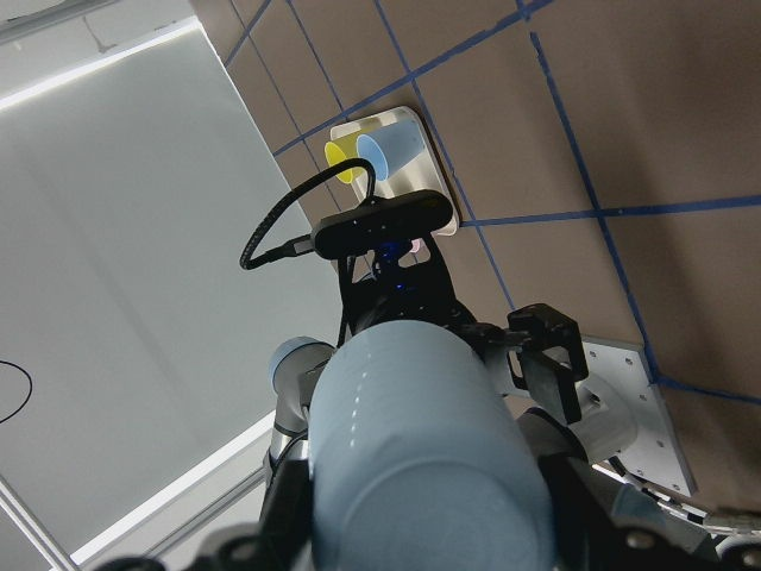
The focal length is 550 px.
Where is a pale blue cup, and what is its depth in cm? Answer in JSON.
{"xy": [392, 145], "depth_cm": 81.5}
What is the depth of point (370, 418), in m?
0.135
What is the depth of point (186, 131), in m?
1.957
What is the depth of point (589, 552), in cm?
11.6
